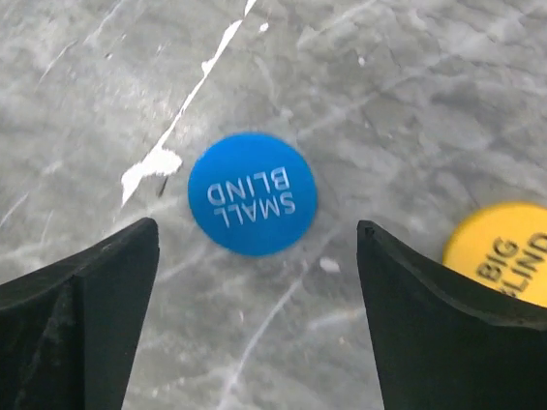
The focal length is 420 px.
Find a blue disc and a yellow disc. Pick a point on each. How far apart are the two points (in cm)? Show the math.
Blue disc: at (251, 183), depth ≈ 16.0 cm
Yellow disc: at (513, 246), depth ≈ 15.7 cm
Gap in the image plane ≈ 10.2 cm
Depth gap = 16.0 − 15.7 = 0.3 cm
Straight-line distance = √(gap in the image plane² + depth gap²) = √(10.2² + 0.3²) = 10.2 cm
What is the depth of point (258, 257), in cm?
17.6
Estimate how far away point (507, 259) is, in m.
0.159
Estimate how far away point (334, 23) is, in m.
0.145
